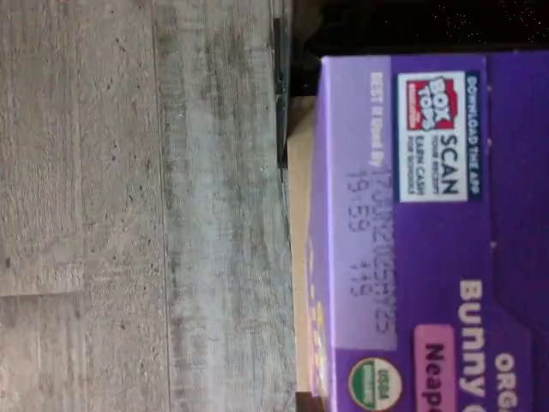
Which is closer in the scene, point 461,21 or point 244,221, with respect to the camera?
point 461,21

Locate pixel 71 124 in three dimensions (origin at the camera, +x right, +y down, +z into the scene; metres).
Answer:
(-0.151, -0.065, 0.373)

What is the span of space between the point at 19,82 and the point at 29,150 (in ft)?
0.163

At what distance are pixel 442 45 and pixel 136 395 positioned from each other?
29.5 centimetres

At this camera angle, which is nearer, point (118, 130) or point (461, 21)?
point (461, 21)

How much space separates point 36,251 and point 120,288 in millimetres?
65

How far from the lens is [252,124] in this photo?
0.377 meters

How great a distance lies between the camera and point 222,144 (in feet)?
1.230

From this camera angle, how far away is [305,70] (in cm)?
26.8

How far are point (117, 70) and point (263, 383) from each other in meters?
0.247

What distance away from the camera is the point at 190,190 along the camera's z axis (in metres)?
0.373

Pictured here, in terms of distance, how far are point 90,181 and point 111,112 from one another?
52 millimetres

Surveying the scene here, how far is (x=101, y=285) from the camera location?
1.203ft

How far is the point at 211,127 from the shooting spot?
375 millimetres

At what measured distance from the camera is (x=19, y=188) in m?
0.370

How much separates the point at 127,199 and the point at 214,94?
0.323 feet

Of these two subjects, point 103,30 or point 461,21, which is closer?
point 461,21

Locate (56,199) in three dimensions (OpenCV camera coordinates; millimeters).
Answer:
(-160, -11, 369)

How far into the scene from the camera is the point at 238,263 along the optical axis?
37.1cm

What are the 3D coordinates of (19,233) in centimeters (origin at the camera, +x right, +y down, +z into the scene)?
(-18.6, 1.3, 36.8)

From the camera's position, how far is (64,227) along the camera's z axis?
1.209 ft
